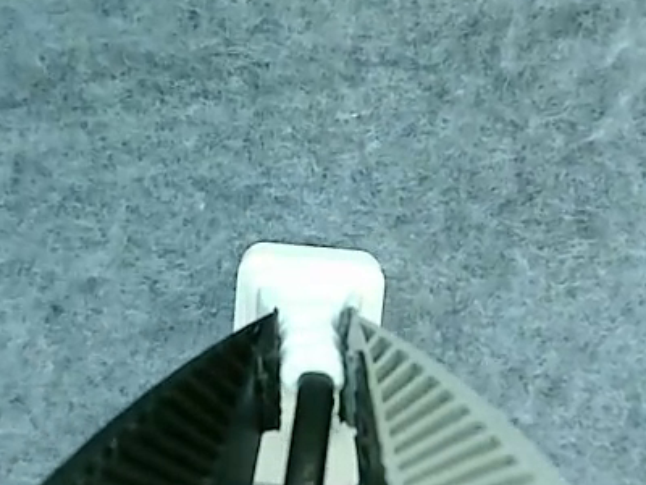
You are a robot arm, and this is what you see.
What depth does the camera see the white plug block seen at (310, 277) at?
Around 6.0 inches.

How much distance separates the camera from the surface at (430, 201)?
Around 6.0 inches.

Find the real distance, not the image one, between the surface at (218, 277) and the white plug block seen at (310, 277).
Around 0.8 inches.

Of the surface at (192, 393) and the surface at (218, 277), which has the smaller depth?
The surface at (192, 393).

